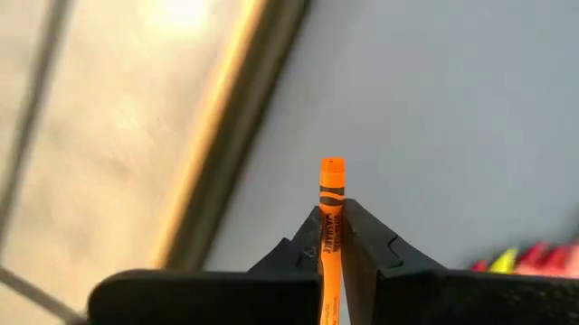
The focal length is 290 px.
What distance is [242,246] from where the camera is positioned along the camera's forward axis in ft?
0.564

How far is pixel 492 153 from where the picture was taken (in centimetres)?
14.2

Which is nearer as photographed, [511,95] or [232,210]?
[511,95]

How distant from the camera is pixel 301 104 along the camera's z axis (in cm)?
16.0

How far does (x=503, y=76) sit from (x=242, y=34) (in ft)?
0.422

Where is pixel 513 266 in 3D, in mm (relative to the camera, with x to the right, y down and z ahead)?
(105, 48, 138)

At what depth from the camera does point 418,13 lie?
14.5 centimetres

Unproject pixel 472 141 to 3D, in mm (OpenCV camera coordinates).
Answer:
(89, -12, 143)

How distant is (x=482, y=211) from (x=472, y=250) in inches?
0.80

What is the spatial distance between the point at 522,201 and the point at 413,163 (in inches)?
2.10

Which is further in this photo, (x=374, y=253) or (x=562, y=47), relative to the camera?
(x=562, y=47)

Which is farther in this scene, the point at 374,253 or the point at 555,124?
the point at 555,124

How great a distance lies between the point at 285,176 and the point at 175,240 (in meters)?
0.072

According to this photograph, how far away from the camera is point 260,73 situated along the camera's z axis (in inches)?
6.09

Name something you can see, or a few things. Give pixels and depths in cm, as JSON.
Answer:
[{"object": "single orange paper-wrapped crayon", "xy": [330, 225], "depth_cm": 8.8}]

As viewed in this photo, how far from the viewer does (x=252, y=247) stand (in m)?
0.171

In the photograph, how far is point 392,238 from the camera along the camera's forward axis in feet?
0.240

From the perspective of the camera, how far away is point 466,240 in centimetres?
14.7
